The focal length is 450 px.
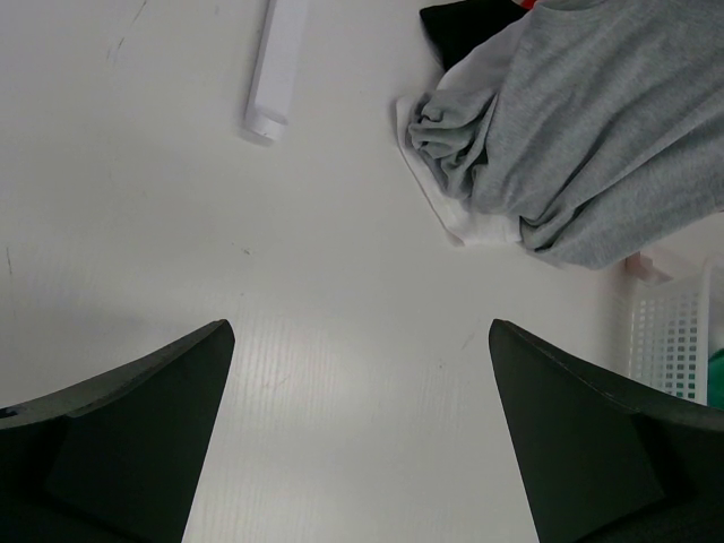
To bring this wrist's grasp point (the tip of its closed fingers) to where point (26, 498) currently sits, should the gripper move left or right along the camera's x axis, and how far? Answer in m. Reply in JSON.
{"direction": "left", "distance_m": 0.046}

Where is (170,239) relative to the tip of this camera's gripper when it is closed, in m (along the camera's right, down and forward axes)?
(-0.140, -0.046, 0.173)

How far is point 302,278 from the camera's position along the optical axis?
36.9 centimetres

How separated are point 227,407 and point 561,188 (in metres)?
0.365

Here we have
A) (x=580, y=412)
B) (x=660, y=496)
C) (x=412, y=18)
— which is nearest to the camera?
(x=660, y=496)

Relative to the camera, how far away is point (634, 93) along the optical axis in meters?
0.388

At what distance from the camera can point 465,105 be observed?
0.400 metres

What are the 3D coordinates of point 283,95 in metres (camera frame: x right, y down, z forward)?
(-0.065, -0.147, 0.355)

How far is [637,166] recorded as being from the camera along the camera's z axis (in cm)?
40.2

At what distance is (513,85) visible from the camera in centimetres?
39.1

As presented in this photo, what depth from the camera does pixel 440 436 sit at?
418 millimetres

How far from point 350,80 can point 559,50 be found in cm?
18.3

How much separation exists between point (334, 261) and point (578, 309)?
1.073 ft

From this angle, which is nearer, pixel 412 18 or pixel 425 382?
pixel 425 382

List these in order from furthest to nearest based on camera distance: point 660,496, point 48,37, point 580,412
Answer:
1. point 48,37
2. point 580,412
3. point 660,496

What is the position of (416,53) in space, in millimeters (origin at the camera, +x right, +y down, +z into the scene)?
(54, -232, 455)

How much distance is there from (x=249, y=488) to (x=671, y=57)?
48.5 centimetres

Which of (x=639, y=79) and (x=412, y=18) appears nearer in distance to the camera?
(x=639, y=79)

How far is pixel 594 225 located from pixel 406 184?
20.3cm

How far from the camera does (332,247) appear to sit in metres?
0.384

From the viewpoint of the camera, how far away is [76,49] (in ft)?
1.004

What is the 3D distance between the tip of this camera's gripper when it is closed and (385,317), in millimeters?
254

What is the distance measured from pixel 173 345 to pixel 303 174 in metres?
0.281

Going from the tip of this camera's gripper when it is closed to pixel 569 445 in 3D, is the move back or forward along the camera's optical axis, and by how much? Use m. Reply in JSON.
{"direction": "back", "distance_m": 0.056}

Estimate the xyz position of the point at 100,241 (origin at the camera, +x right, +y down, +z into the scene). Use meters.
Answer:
(-0.181, -0.025, 0.301)

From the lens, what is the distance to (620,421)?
2.94 inches

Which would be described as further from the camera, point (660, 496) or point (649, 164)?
point (649, 164)
